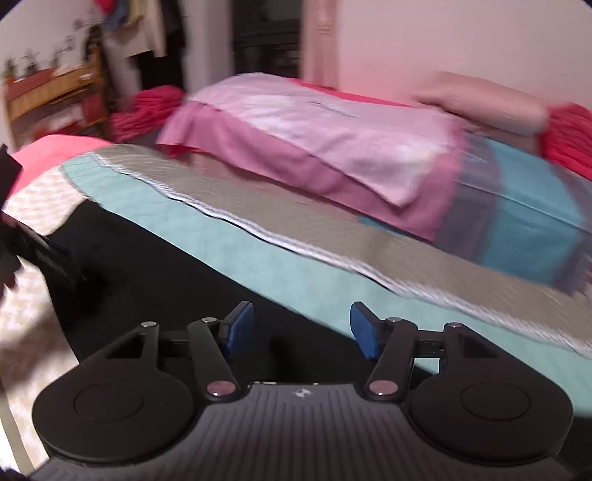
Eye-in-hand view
Operator: Is the surface at column 274, row 338 more in the foreground than the surface at column 398, row 31? (yes/no)
Robot: Yes
Operator: distance camera the surface at column 395, row 139
Measure in cm.
Robot: 62.2
Operator: Quick one: depth of the surface at column 158, row 319, in cm?
Robot: 20.8
Operator: Is the surface at column 456, row 87 at less than 150 cm from the camera? (yes/no)
Robot: Yes
Operator: Tell me the distance from the viewpoint to the surface at column 123, row 283. Measure in cm.
Robot: 23.5
